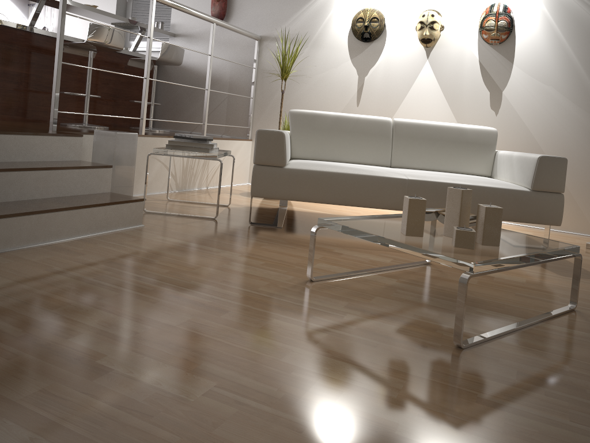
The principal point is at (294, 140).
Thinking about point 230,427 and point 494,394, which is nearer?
point 230,427

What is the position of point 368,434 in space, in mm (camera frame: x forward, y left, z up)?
(1013, -148, -589)

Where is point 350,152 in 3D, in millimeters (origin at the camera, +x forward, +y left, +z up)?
(3463, -378, -81)

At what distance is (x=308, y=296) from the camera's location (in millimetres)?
1816

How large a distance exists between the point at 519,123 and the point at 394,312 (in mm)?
2786

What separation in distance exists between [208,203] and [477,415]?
2705 millimetres

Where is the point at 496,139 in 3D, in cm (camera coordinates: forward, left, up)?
(349, -139, 1)

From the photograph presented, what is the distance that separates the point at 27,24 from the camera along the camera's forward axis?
428 centimetres

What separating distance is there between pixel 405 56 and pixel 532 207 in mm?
1973

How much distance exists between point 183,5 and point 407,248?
3.00 meters

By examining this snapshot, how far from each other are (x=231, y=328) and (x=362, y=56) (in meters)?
3.48

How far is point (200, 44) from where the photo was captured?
5.40 metres

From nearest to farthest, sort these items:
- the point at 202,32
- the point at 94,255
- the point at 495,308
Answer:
the point at 495,308, the point at 94,255, the point at 202,32

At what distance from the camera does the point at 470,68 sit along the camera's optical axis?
418 cm

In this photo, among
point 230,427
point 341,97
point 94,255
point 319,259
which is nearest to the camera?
point 230,427

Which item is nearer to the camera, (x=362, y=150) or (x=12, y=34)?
(x=362, y=150)

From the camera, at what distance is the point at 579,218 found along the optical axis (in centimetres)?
381

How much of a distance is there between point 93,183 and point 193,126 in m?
2.74

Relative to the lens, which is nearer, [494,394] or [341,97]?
[494,394]

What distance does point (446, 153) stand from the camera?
3454mm

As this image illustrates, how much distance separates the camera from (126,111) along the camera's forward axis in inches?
207

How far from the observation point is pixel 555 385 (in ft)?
4.27

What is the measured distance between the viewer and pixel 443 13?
428 cm
